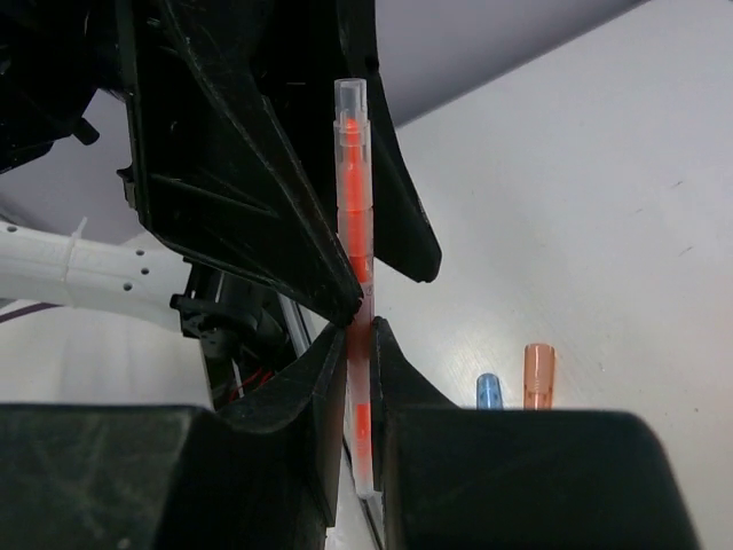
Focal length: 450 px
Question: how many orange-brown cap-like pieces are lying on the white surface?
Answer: One

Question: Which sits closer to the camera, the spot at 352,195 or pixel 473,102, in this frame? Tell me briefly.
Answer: Going with the spot at 352,195.

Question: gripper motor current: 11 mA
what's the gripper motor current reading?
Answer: 11 mA

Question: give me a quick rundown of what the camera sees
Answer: Black gripper jaws in the foreground are at a slim clear and orange-red stick held upright, with another black gripper reaching in from the upper left. Behind them is a pale, glossy surface with a small blue piece and an orange-brown piece on it. A white tubular part with holes is on the left.

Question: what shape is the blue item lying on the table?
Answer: Small cylinder with a rounded end

